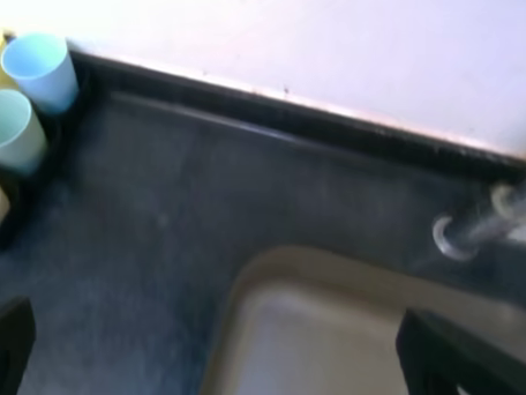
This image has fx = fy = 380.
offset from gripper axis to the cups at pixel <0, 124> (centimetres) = 25.1 left, 5.9 down
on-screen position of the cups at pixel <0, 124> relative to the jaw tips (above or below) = above
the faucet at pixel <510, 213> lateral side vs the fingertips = right
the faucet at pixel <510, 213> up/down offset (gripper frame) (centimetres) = 10.6 down
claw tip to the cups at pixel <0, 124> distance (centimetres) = 41.7
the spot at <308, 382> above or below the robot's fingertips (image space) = below
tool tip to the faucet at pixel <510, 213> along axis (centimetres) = 22.5
